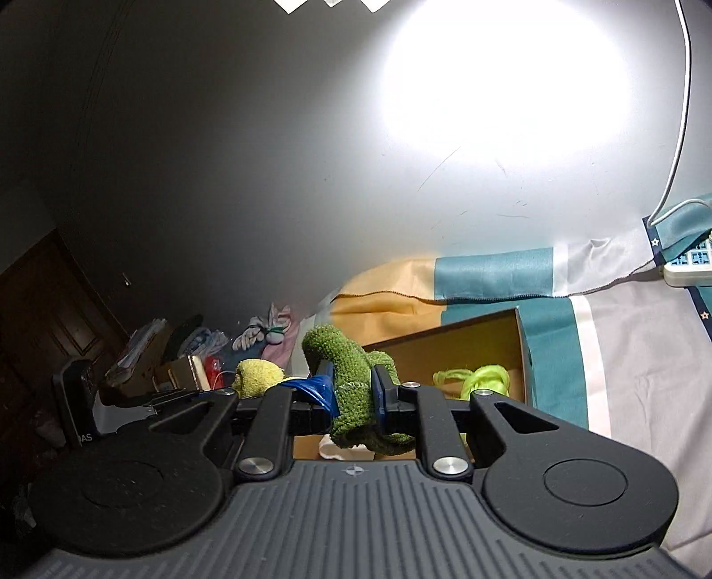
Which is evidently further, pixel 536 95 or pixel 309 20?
pixel 309 20

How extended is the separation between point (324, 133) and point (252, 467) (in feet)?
2.125

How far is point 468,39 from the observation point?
0.394 metres

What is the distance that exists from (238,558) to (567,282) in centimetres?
59.9

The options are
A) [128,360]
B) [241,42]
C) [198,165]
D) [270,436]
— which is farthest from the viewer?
[128,360]

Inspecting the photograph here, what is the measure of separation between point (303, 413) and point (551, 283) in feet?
1.780

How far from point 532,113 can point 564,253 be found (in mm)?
247

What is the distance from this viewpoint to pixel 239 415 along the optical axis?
8.4 centimetres

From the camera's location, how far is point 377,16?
422 millimetres

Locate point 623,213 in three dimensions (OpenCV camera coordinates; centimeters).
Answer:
(47.0, -13.4, 43.3)

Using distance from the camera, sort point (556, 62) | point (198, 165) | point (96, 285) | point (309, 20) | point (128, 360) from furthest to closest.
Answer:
1. point (96, 285)
2. point (128, 360)
3. point (198, 165)
4. point (309, 20)
5. point (556, 62)

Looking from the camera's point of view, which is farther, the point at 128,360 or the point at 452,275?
the point at 128,360

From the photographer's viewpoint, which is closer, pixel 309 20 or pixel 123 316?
pixel 309 20

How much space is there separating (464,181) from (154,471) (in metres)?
0.597

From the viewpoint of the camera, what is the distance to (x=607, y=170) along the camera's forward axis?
411 mm

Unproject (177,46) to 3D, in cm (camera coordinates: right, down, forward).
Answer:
(-45.6, -61.9, 58.0)

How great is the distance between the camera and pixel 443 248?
0.646 meters

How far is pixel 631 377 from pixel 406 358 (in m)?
0.326

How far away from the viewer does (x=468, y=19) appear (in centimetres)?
37.1

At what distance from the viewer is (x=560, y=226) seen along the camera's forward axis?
511 millimetres

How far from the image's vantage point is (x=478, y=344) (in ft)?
1.419

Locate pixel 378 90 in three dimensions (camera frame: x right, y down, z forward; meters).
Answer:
(0.039, -0.351, 0.510)

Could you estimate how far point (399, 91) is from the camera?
1.632 ft
